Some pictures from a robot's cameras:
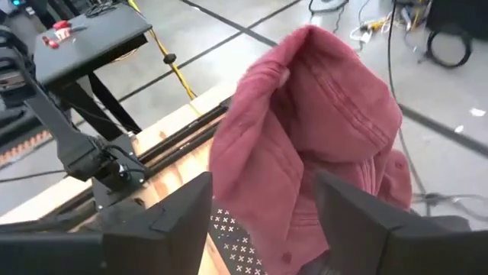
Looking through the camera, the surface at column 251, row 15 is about 3012 millimetres away.
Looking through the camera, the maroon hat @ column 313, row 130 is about 204 millimetres away.
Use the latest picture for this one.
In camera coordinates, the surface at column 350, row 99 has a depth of 189 millimetres.
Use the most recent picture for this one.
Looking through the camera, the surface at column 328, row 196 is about 92 millimetres away.
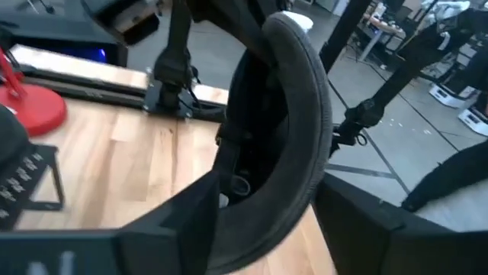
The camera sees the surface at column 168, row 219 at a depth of 63 millimetres.
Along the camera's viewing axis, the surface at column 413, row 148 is 3158 millimetres out.
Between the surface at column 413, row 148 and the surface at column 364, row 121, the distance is 2957 millimetres.
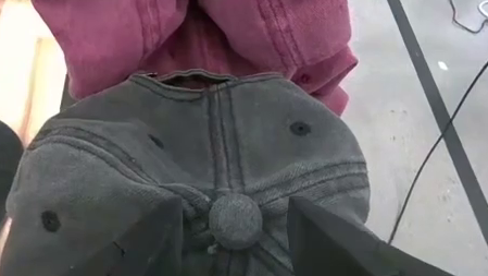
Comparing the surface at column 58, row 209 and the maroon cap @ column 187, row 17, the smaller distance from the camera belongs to the surface at column 58, row 209.
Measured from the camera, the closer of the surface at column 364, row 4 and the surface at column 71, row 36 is the surface at column 71, row 36.
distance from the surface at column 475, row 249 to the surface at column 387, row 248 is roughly 1572 millimetres
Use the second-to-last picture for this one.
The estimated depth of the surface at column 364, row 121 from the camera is 796 millimetres.
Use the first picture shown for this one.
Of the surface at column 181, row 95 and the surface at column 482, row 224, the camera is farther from the surface at column 181, row 95.
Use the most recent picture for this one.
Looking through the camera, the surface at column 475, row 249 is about 1364 millimetres away.
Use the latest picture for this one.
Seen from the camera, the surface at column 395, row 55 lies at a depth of 1823 millimetres.
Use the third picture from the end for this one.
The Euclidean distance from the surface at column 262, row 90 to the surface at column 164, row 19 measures 4079 millimetres.
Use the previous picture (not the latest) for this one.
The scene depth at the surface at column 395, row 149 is 2973 millimetres.
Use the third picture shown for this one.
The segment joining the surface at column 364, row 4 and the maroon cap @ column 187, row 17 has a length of 1993 millimetres.
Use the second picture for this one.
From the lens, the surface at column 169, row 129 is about 634 millimetres away.
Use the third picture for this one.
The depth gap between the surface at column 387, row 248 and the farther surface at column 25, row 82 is 385 millimetres.
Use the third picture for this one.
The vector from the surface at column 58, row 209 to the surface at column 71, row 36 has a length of 99 millimetres.
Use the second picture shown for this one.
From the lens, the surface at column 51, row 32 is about 1062 millimetres away.
